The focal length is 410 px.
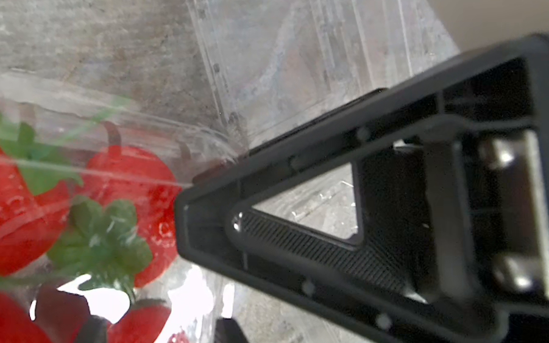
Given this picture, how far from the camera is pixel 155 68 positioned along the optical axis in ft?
0.487

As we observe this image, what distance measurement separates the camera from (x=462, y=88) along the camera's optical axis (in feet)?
0.325

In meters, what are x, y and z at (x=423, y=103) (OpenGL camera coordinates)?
(0.031, 0.015, -0.102)

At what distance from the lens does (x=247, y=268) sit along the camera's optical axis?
108 mm

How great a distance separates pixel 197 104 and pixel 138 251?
6.9 centimetres

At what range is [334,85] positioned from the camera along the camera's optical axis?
23.2cm

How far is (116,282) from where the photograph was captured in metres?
0.111

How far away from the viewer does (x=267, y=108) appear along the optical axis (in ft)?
0.642

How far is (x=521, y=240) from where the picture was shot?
0.097m

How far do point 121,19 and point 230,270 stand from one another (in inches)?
3.56

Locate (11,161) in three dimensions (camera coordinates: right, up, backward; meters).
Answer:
(-0.064, 0.001, -0.089)

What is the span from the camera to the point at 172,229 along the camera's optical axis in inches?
4.80

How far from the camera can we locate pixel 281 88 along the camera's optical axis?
202 millimetres

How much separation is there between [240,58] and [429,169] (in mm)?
98

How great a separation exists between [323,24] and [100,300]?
0.563ft

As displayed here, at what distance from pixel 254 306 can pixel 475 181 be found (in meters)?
0.120

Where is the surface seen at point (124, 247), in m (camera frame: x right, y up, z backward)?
(-0.042, -0.020, -0.111)
